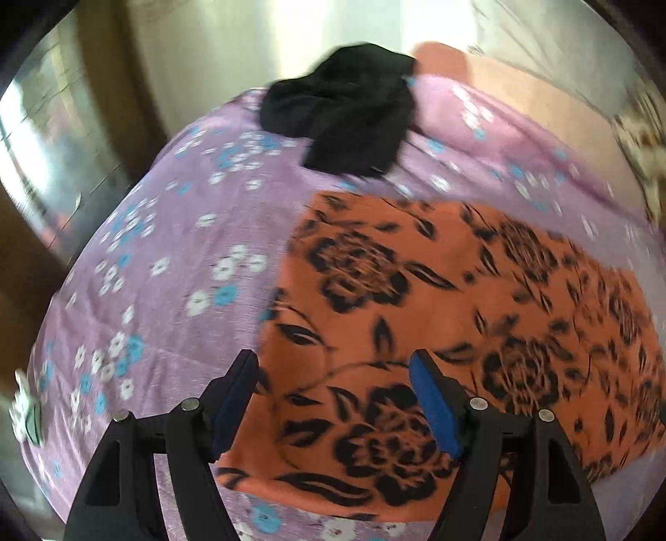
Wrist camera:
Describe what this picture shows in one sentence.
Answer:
Two black gripper jaws reach toward an orange cloth with a black floral print, spread on purple flowered fabric with a crumpled black cloth behind it.
Please give distance of the crumpled black garment near (x=345, y=121) from the spot at (x=506, y=391). In cm, please. Number only.
Answer:
38.1
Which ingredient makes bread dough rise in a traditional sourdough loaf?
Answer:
A starter of wild yeast
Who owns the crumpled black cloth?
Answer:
Can't tell from the photo
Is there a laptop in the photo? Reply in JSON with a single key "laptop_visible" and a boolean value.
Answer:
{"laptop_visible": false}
The spot at (x=427, y=184) from the purple flowered bedsheet near (x=167, y=258), distance? In cm, please. Number only.
Answer:
33.4
Depth estimate for the purple flowered bedsheet near (x=167, y=258), please. In cm, please. Number only.
Answer:
24.9
